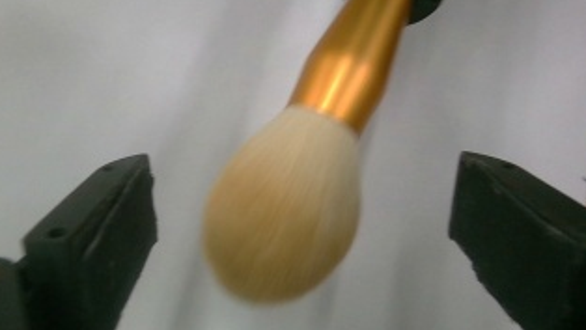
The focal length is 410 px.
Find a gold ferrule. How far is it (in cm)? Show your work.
Position in the image: (340, 84)
Edges: (325, 34), (391, 64)
Size in the image = √((391 - 325)² + (64 - 34)²) = 72 px
Physical size ≈ 2.0 cm
Distance from the camera = focal length × physical size / size in the image = 410 × 2.0 / 72 = 11.4 cm
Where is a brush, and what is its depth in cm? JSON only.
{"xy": [280, 217], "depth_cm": 9.6}
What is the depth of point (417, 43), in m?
0.199
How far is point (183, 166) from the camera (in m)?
0.168
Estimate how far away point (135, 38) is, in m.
0.182
